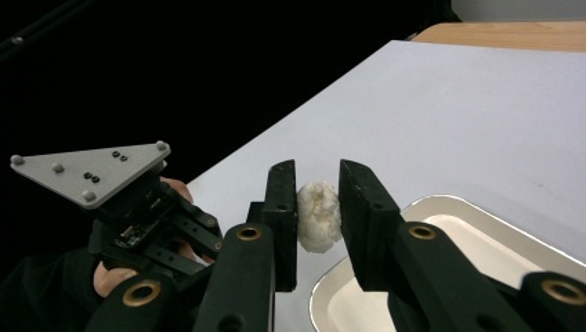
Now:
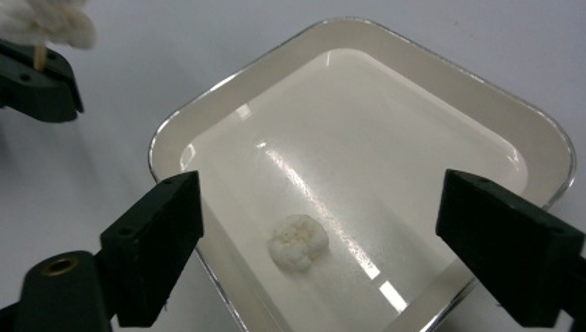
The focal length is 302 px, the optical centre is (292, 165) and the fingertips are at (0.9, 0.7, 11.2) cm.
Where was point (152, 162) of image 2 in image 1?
[311, 312]
